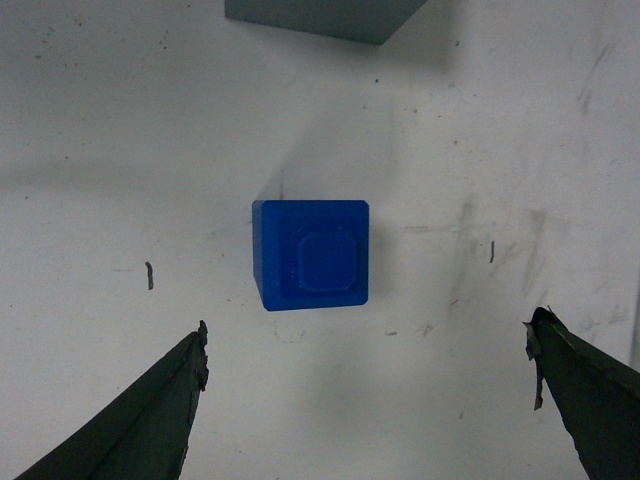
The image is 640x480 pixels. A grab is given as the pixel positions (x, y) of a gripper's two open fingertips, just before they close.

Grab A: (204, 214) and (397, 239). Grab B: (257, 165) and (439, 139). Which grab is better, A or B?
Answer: A

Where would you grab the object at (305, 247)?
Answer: [[233, 252], [373, 248]]

